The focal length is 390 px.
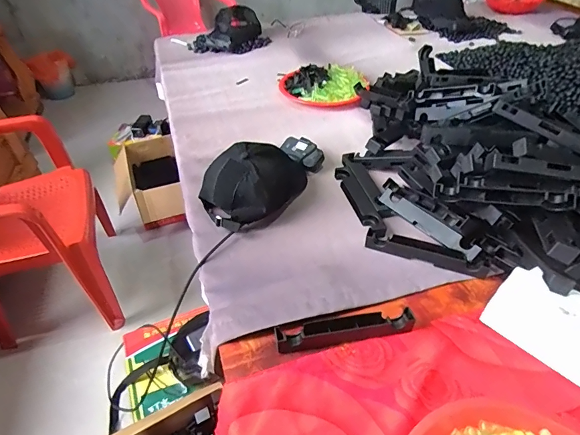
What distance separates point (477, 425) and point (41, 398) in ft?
3.987

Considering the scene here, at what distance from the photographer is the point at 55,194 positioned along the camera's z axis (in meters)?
1.257

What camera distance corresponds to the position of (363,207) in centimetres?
74.6

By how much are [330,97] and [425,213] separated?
1.730 ft

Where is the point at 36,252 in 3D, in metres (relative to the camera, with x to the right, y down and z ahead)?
(-0.677, 0.094, 1.014)

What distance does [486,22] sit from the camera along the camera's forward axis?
165.8 centimetres

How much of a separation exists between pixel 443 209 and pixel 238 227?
0.365m

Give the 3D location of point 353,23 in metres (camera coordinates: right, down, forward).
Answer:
(0.276, -0.844, 1.696)

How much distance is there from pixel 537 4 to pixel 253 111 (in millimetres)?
1626

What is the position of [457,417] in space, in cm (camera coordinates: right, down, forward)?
(18.1, 21.6, 42.3)

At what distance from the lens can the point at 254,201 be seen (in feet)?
2.330

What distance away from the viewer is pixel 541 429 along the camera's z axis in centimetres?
42.0

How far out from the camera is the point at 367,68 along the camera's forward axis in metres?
1.254

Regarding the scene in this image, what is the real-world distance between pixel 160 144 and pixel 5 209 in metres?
1.022

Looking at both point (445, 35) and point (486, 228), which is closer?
point (486, 228)

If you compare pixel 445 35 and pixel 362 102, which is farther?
pixel 445 35

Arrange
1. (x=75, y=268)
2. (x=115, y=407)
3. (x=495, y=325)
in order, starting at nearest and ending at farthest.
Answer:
(x=495, y=325), (x=115, y=407), (x=75, y=268)

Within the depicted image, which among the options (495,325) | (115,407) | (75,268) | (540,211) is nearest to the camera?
(495,325)

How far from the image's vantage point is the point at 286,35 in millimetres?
1562

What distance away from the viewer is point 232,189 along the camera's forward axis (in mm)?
708

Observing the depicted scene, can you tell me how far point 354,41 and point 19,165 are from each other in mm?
1511

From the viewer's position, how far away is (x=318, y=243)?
69.5 centimetres
